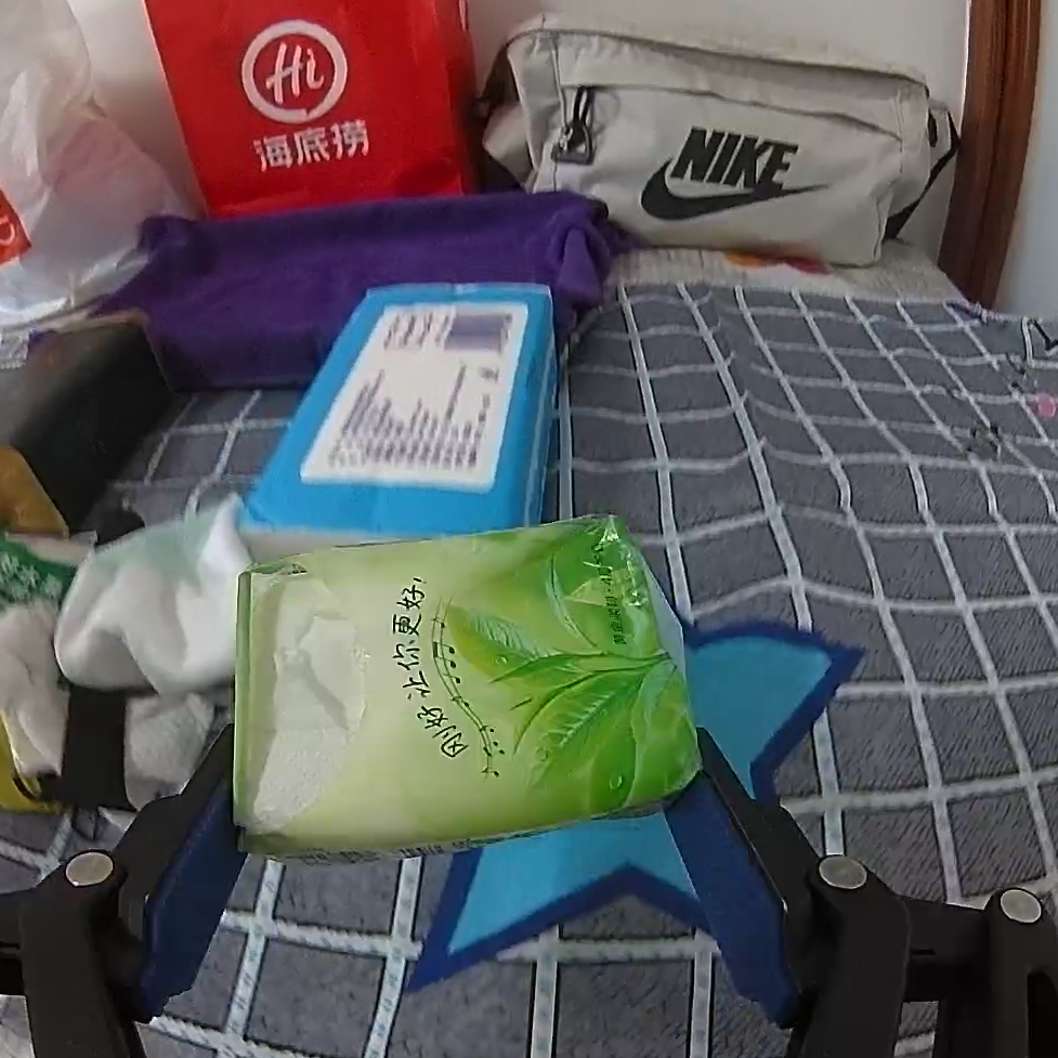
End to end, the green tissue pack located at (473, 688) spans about 7.2 cm.
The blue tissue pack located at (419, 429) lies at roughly 22.0 cm from the camera.
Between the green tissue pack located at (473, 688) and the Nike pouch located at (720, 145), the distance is 44.9 cm.
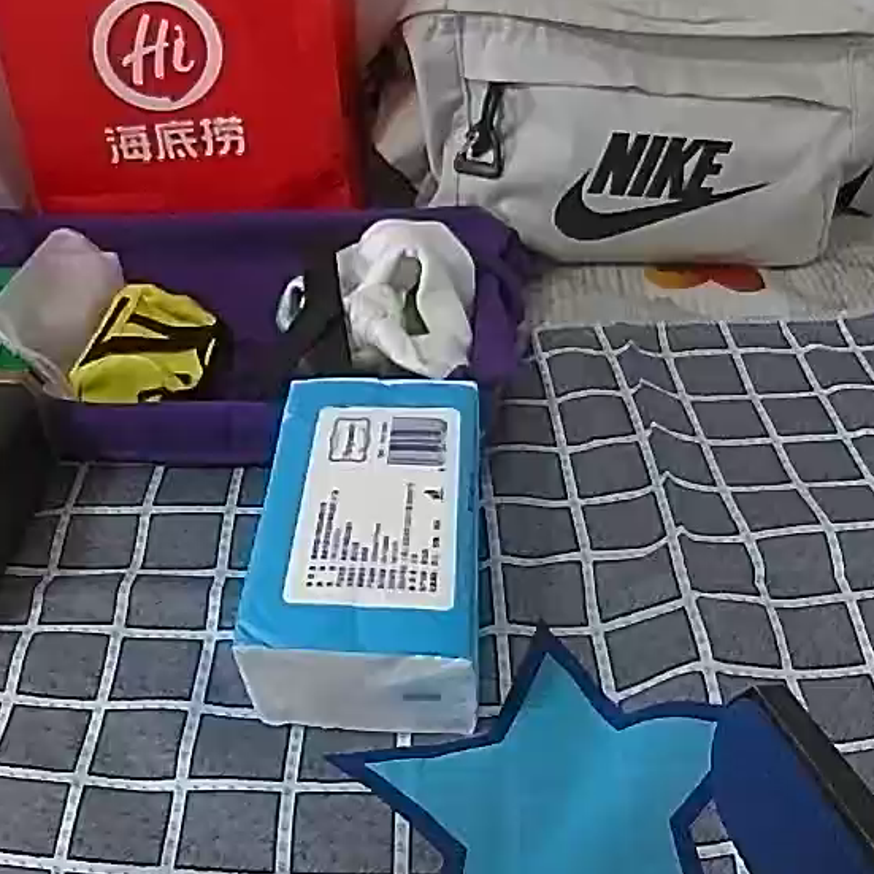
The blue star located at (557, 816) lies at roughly 33.2 cm from the camera.
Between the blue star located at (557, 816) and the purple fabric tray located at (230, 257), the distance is 43.4 cm.
